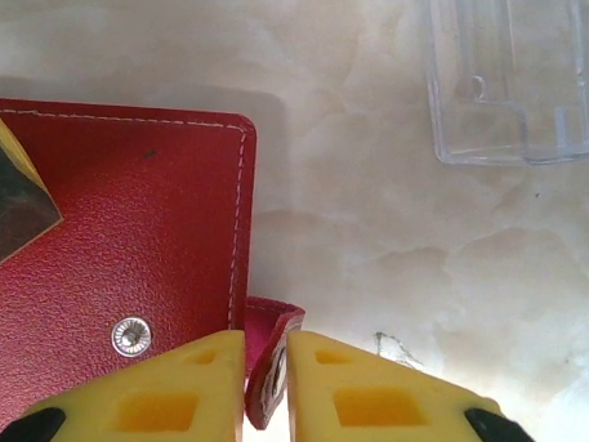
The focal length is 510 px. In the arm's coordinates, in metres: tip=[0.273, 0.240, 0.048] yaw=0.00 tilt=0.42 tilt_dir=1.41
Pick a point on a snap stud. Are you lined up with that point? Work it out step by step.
Snap stud: at (132, 334)
Where the gripper would land: (255, 292)
Offset right in the image ≈ -0.029 m
Offset up in the image ≈ -0.003 m
Image right, in the arm's axes = (cos(yaw), sin(yaw)) = (cos(0.00), sin(0.00)) = (1.000, 0.000)
Image up, in the arm's axes = (-sin(yaw), cos(yaw)) = (0.000, 1.000)
Move = offset right × image right + offset up × image up = -0.029 × (1.000, 0.000) + (-0.003) × (0.000, 1.000) = (-0.029, -0.003) m
New position = tip + move = (0.273, 0.240) + (-0.029, -0.003) = (0.244, 0.237) m
Length of the move = √((-0.029)² + (-0.003)²) = 0.029 m
Lined up (within 0.02 m)? 0.029 ≥ 0.02, so no
